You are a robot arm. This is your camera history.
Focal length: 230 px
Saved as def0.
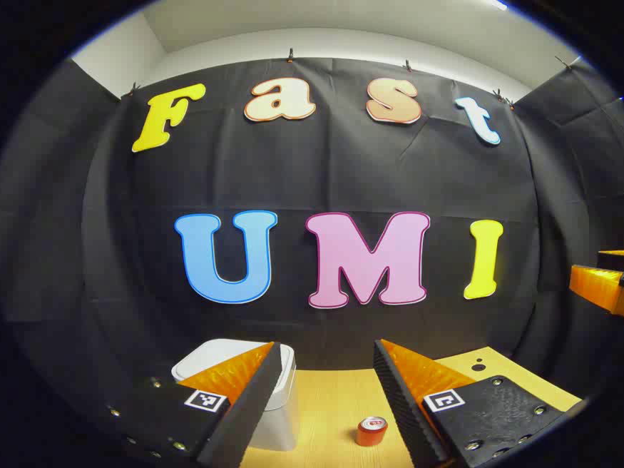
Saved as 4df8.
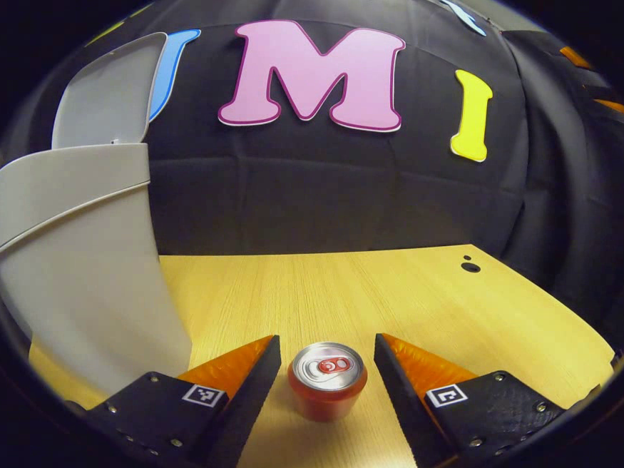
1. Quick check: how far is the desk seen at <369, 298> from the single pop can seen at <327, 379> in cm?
28.6 cm
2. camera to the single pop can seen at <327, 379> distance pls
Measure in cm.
13.1 cm
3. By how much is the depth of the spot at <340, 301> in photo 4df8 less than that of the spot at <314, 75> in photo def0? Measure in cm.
26.1 cm
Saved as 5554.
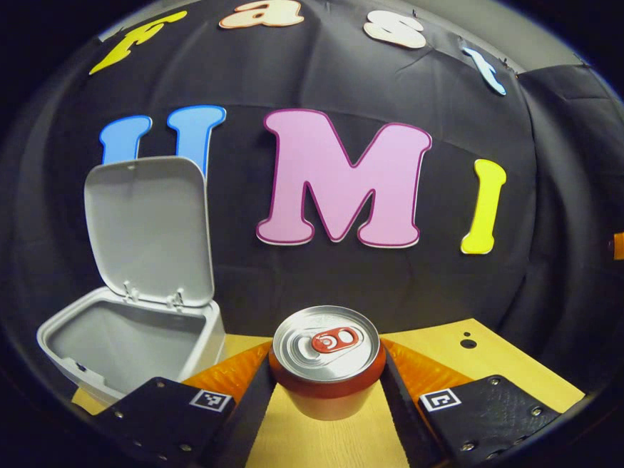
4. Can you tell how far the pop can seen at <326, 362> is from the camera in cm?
9.7 cm
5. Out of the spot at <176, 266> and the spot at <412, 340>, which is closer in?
the spot at <176, 266>
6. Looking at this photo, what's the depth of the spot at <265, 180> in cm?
43.8 cm
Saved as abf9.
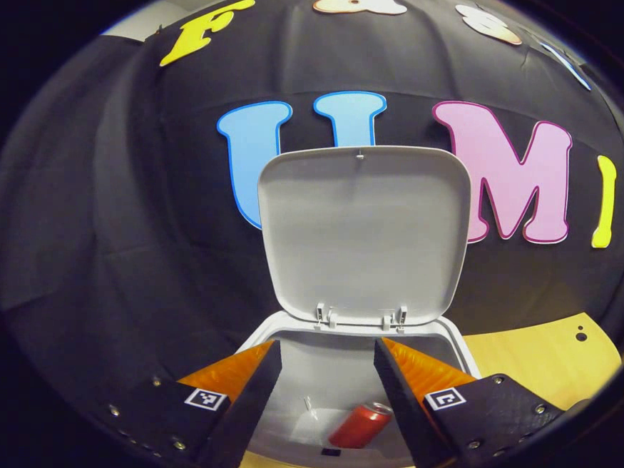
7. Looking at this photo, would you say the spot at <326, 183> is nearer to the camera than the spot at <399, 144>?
yes
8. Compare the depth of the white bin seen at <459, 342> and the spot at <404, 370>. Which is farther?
the white bin seen at <459, 342>
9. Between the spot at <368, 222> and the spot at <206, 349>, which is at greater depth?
the spot at <206, 349>
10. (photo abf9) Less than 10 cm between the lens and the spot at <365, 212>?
no
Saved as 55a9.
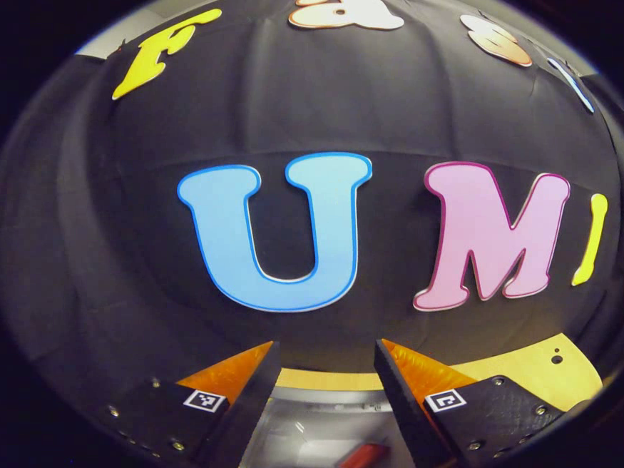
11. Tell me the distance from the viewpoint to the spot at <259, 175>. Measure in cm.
35.2 cm
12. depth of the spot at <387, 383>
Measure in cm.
9.7 cm
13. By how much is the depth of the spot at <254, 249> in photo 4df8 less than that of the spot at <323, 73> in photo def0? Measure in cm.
12.6 cm
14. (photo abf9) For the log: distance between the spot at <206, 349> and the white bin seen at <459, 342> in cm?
78.5 cm
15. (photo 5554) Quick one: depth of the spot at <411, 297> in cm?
55.4 cm
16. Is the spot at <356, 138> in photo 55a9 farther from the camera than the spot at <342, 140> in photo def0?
no
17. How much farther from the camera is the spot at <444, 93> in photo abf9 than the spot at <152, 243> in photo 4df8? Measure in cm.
10.0 cm
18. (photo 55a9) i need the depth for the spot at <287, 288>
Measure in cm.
40.7 cm
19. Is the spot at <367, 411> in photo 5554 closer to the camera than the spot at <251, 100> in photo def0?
yes
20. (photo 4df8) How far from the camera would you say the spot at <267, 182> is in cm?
44.2 cm
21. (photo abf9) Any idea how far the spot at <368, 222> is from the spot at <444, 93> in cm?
36.8 cm
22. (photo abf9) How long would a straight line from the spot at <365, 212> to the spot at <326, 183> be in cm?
4.4 cm
